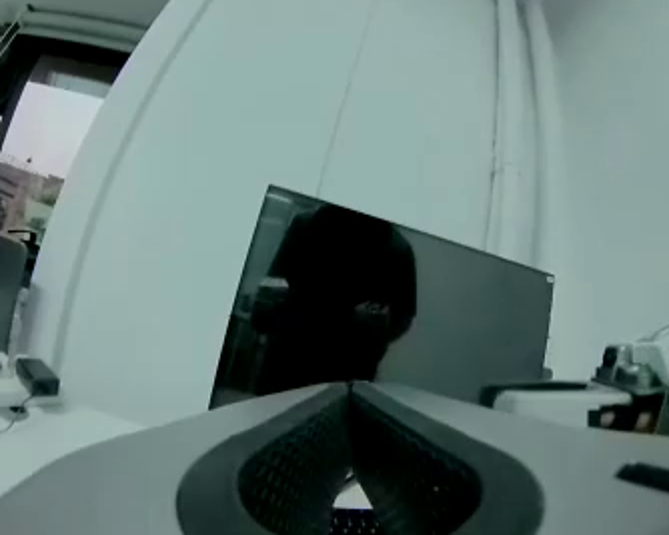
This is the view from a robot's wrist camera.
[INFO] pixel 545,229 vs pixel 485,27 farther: Pixel 485,27
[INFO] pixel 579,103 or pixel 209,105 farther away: Pixel 579,103
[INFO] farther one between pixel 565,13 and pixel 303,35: Pixel 565,13
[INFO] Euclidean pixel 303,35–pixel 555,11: 163.5 cm
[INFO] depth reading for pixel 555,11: 112.5 cm
